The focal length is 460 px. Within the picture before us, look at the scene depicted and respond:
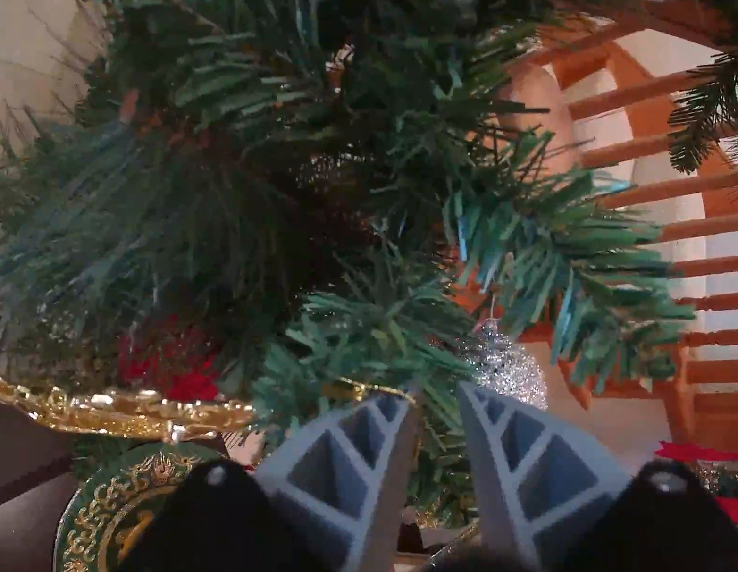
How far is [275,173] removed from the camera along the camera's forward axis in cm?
16.7

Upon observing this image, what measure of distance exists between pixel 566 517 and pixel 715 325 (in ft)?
2.971

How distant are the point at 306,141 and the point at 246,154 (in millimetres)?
21

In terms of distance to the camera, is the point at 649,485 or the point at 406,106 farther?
the point at 406,106

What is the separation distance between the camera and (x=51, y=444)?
0.525 m

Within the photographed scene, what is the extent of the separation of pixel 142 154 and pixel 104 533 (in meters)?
0.505

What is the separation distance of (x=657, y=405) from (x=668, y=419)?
0.035m

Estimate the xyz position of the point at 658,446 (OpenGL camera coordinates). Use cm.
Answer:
(58.2, -33.8, -84.5)

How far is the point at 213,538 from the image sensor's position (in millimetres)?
68

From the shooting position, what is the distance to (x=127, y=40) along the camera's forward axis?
0.121 metres

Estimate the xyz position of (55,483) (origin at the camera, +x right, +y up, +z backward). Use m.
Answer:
(-0.330, -0.205, -0.464)

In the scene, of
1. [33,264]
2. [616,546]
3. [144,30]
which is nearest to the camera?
[616,546]

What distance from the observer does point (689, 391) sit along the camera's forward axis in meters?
0.798

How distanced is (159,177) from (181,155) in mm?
11

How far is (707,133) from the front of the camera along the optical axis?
11.21 inches

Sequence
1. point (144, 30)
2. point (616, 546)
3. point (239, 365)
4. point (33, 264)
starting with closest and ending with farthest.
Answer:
point (616, 546), point (144, 30), point (33, 264), point (239, 365)

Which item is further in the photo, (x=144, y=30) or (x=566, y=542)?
(x=144, y=30)

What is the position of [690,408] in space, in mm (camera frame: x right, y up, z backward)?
(624, -250, -799)

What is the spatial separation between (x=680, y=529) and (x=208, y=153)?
0.158 meters

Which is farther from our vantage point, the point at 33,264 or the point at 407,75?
the point at 33,264

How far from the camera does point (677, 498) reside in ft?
0.203

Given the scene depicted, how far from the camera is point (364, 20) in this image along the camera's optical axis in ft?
0.489

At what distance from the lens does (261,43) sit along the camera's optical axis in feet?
0.439
